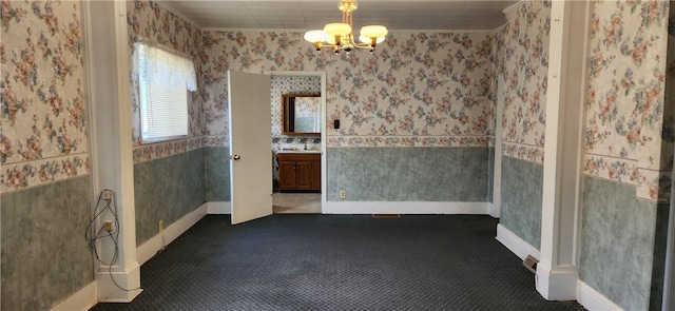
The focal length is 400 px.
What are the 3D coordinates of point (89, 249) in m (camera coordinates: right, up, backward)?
(-1.79, -0.67, -2.89)

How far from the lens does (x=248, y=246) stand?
4.29 meters

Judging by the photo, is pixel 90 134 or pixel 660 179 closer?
pixel 660 179

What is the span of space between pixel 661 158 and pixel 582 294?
48.4 inches

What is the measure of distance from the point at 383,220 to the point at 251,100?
2.35 metres

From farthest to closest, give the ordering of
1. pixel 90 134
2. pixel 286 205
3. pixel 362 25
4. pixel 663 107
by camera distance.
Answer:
pixel 286 205, pixel 362 25, pixel 90 134, pixel 663 107

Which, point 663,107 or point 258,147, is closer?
point 663,107

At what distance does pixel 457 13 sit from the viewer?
15.3 ft

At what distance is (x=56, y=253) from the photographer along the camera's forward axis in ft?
8.45

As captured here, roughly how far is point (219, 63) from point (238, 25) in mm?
584

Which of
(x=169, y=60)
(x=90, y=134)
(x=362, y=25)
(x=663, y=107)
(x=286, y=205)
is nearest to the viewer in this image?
(x=663, y=107)

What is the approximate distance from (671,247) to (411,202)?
360 cm

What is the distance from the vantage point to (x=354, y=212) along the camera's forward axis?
18.9ft

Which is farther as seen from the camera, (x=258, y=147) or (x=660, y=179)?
(x=258, y=147)

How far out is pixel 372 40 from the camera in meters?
3.32

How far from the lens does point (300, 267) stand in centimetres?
368

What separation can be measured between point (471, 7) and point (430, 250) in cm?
268

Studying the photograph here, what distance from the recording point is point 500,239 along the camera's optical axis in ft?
14.7

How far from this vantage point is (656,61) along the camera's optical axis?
7.34 ft

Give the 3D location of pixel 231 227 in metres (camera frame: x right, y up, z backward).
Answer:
(-1.32, -0.90, -5.03)

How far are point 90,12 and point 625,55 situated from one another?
11.6 feet

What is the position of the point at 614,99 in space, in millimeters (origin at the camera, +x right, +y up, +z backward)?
(1810, 365, -2631)

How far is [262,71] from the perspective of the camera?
555 centimetres
